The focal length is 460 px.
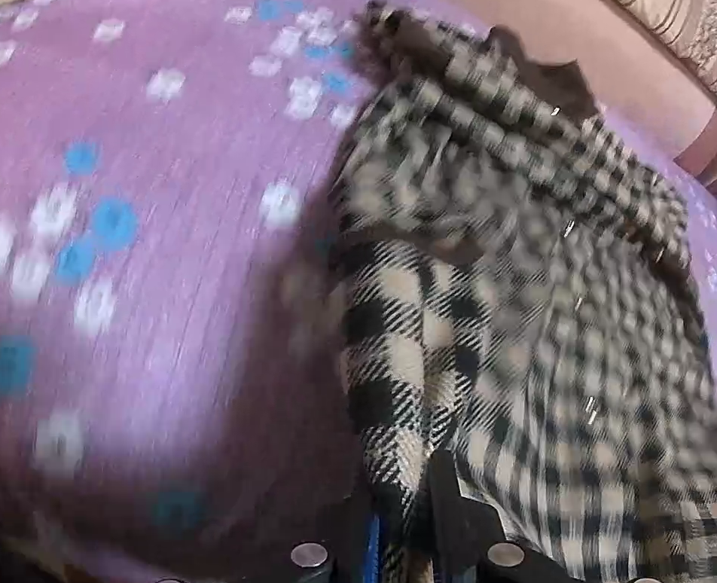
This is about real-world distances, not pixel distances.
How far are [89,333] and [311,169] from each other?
16.5 cm

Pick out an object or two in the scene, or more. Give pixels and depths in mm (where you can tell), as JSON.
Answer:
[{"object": "checked coat", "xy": [532, 309]}, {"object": "purple flowered bedsheet", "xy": [111, 309], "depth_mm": 180}]

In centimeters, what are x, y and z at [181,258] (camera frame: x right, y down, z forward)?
(-8.4, -1.7, 20.9)

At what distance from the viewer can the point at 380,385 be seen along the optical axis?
0.139 metres

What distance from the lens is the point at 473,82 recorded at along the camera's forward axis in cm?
32.2

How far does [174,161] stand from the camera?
0.792 ft

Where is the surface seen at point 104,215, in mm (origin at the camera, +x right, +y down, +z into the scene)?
(-126, -40, 203)

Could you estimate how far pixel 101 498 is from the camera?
138mm

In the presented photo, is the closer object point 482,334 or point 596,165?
point 482,334

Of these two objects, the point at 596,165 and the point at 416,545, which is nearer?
the point at 416,545

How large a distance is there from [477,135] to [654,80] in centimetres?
62.2

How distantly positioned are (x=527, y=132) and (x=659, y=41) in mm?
575

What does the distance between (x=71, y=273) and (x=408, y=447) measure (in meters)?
0.164

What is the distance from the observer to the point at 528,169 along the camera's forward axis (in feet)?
1.087

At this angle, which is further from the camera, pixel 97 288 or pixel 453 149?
pixel 453 149

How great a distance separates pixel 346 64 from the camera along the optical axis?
0.365 meters

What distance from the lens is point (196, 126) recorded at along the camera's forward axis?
26.2cm

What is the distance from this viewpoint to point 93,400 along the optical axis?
0.156 meters
